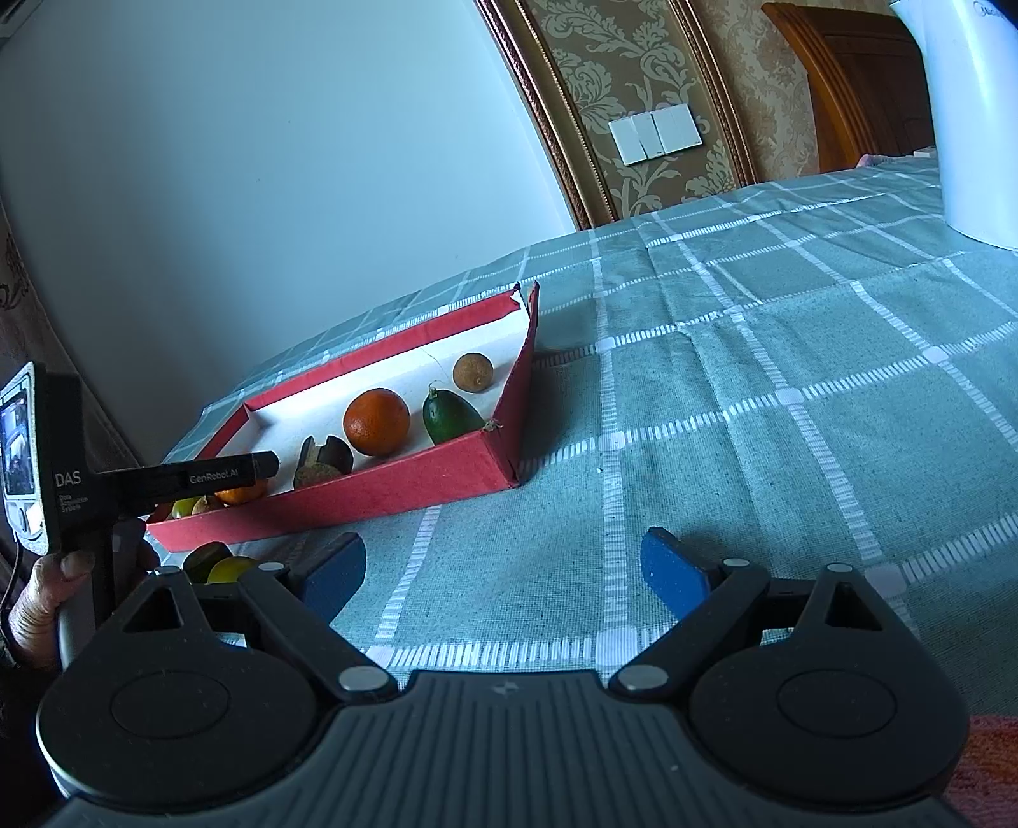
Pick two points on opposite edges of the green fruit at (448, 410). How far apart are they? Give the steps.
Real size ≈ 2.6 cm
Edges: (423, 420), (469, 403)
Apparent size = sqrt((469 - 423)^2 + (420 - 403)^2) = 49 px
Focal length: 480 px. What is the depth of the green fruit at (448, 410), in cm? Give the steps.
Depth = focal length * real size / apparent size = 480 * 2.6 / 49 = 25.5 cm
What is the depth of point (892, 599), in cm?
10.0
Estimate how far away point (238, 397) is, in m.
0.654
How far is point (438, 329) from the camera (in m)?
0.385
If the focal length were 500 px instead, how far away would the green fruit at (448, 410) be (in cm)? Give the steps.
Depth = focal length * real size / apparent size = 500 * 2.6 / 49 = 26.5 cm
